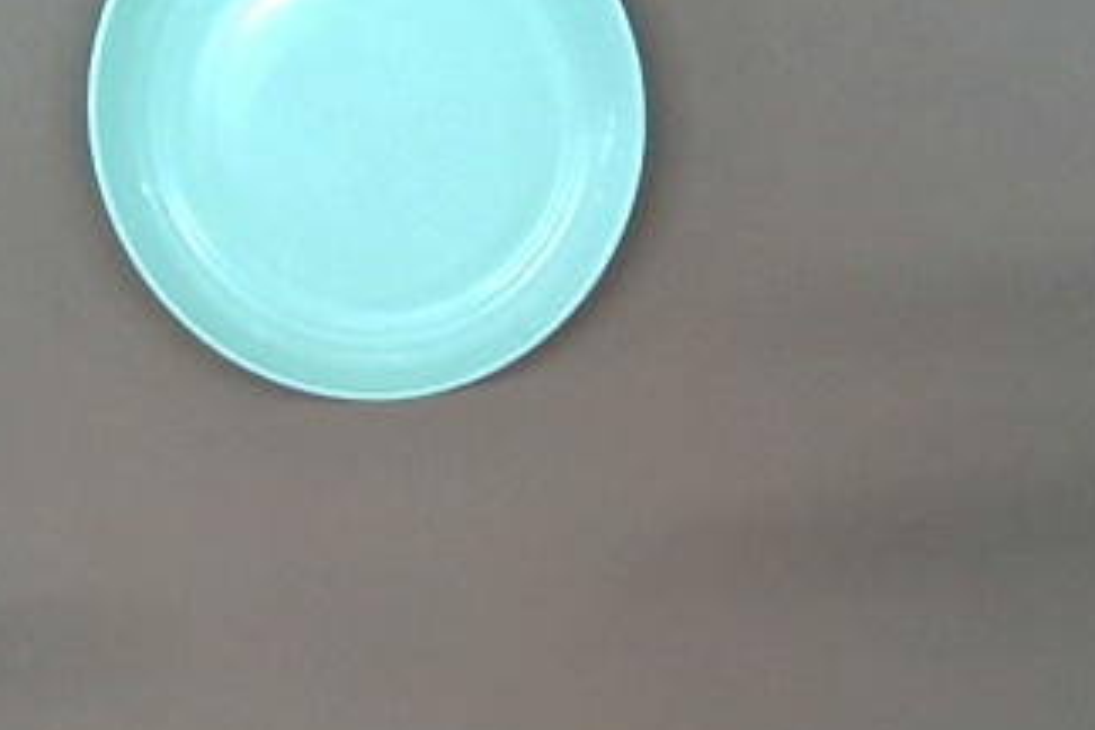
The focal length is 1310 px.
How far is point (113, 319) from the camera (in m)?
0.516
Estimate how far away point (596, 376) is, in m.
0.523
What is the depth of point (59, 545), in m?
0.550
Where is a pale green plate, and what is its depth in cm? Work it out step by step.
Position in the image: (366, 109)
Edges: (89, 113), (647, 113)
Size in pixels = 647 - 89 = 558 px
Actual size ≈ 19.9 cm
Depth = focal length × actual size / size in pixels = 1310 × 19.9 / 558 = 46.7 cm
